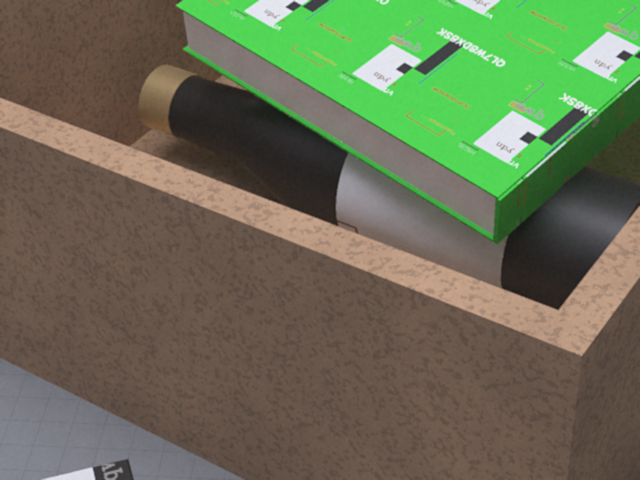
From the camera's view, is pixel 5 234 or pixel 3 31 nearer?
pixel 5 234

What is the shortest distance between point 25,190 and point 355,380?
0.135 m

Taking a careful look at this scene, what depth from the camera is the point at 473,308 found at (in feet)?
1.239

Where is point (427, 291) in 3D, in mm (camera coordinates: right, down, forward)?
(30, 14, 384)

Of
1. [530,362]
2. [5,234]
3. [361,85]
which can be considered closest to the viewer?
[530,362]

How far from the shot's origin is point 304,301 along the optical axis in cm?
41.5

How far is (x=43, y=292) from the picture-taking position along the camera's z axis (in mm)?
498

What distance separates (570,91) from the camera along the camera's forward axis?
20.34 inches

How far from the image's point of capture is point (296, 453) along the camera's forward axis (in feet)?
1.517

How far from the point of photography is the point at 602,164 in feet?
2.059

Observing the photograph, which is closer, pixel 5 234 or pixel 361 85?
pixel 5 234

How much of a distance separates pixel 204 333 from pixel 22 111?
9.7 cm

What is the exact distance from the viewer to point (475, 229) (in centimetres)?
50.3

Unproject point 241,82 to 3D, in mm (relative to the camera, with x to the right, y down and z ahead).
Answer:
(-32, -65, 565)

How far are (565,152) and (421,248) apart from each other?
7.2 cm

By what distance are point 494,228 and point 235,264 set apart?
0.114 metres

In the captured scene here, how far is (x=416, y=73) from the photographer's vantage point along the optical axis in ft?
1.732

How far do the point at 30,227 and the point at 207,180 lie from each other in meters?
0.084

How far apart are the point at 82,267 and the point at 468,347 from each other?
154mm

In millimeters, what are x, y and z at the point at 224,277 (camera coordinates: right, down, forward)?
(-30, 12, 431)

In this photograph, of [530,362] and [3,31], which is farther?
[3,31]

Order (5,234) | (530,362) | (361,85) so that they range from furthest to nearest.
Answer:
(361,85)
(5,234)
(530,362)

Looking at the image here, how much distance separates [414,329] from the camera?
0.394m
